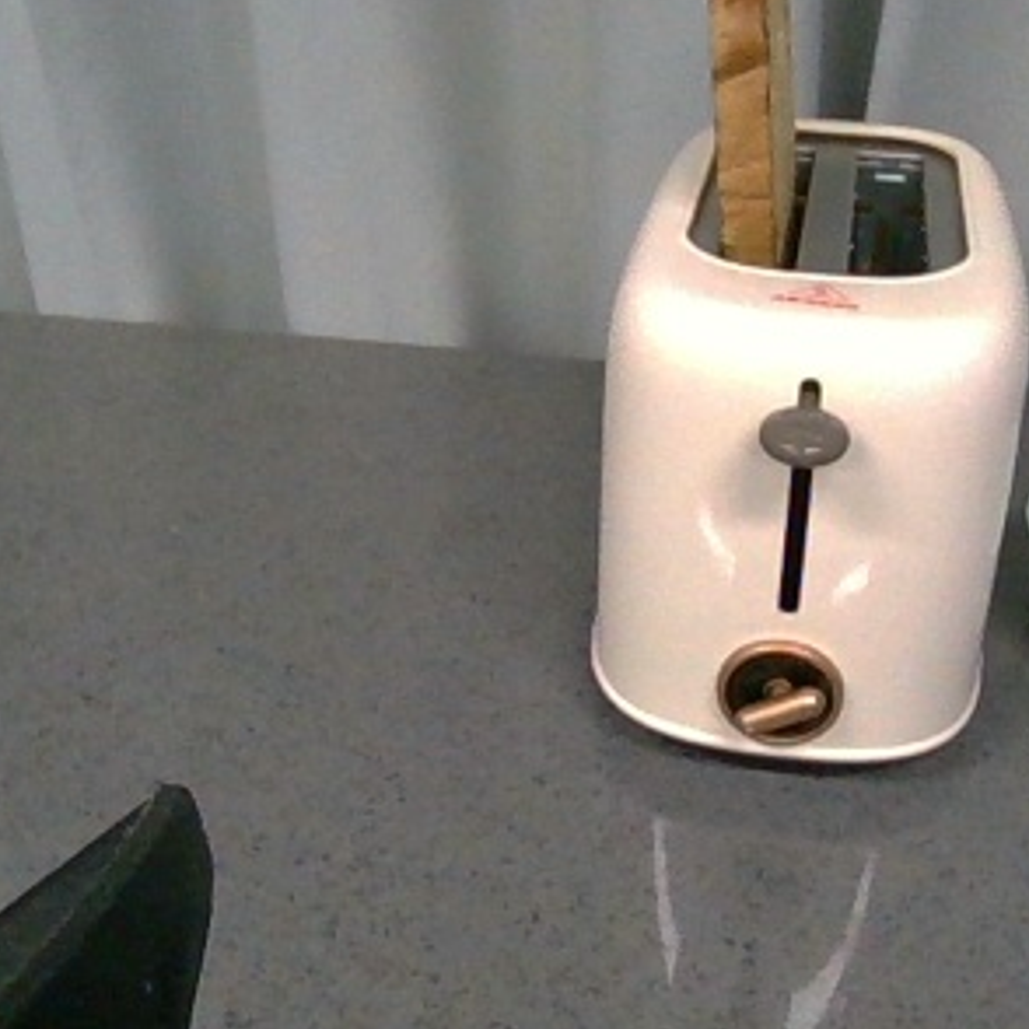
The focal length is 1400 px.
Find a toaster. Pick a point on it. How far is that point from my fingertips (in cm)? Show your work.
Where the fingertips would meet: pixel (751, 846), depth ≈ 10.2 cm
Toaster: pixel (813, 418), depth ≈ 37.1 cm
Ahead = object depth - fingertip depth = 37.1 - 10.2 = 26.9 cm
Right of the fingertips ≈ 4.0 cm
Down from the fingertips ≈ -5.7 cm
Total distance = sqrt(ahead^2 + right^2 + down^2) = sqrt(26.9^2 + 4.0^2 + (-5.7)^2) = 27.8 cm
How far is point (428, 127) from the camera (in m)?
0.69
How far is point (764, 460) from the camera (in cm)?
38.9
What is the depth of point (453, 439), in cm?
67.3
